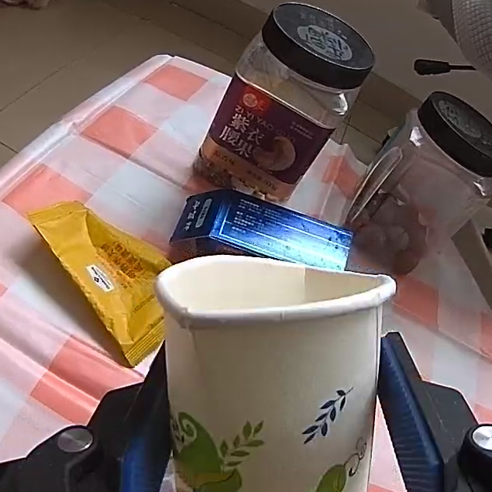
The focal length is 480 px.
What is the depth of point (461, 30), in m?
0.47
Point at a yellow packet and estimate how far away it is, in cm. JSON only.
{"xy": [114, 268], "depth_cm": 33.0}
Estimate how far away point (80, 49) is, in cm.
93.1
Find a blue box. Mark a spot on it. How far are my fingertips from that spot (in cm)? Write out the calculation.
Where the fingertips would meet: at (282, 355), depth: about 13.1 cm
Blue box: at (217, 219), depth: about 35.7 cm
Forward = object depth - fingertip depth = 35.7 - 13.1 = 22.6 cm
Right of the fingertips: about -4.9 cm
Down from the fingertips: about -4.3 cm
Total distance = sqrt(forward^2 + right^2 + down^2) = sqrt(22.6^2 + (-4.9)^2 + (-4.3)^2) = 23.5 cm
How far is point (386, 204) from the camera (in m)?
0.43
